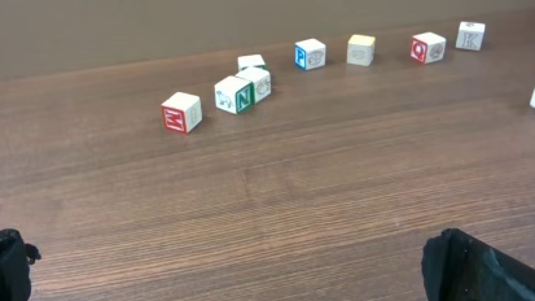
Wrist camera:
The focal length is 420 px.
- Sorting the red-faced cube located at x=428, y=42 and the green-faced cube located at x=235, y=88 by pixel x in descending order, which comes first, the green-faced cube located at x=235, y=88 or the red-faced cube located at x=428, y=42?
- the red-faced cube
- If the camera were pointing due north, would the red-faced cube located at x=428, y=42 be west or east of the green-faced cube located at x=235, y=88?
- east
